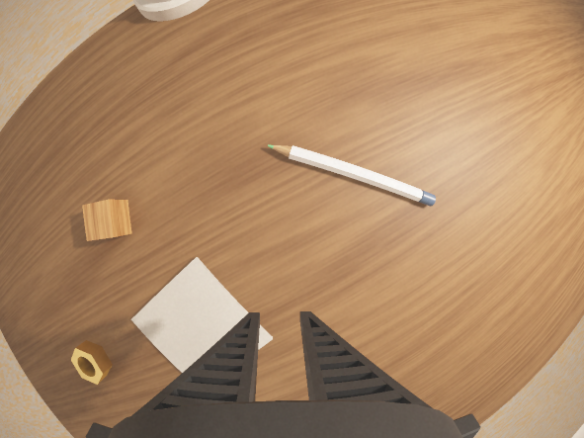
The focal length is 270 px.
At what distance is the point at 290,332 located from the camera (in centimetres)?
20.8

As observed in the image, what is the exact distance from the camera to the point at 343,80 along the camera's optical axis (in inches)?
7.92

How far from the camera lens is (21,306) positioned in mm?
193

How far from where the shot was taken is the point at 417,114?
0.205 metres

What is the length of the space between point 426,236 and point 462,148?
92mm

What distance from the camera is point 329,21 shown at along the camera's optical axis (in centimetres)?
19.8

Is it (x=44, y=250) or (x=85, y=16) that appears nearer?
(x=44, y=250)

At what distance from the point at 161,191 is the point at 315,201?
0.125 metres

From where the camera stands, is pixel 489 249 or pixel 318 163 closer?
pixel 318 163

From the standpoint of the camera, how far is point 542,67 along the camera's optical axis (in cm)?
21.1

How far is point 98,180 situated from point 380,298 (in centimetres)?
27.0

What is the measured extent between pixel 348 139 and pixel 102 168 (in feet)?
0.707

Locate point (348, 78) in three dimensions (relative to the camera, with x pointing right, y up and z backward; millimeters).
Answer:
(48, 119, -201)

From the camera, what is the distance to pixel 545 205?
218 mm

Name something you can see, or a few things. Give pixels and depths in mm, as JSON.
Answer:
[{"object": "tile", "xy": [191, 315], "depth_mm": 200}, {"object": "cube", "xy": [107, 219], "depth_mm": 168}, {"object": "pencil", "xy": [356, 173], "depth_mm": 195}, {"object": "nut", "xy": [97, 359], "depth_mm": 185}]

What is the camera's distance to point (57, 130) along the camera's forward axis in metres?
0.189

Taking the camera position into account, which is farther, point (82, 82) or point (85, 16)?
point (85, 16)

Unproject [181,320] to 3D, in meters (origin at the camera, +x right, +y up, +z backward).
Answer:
(-0.093, -0.085, -0.199)
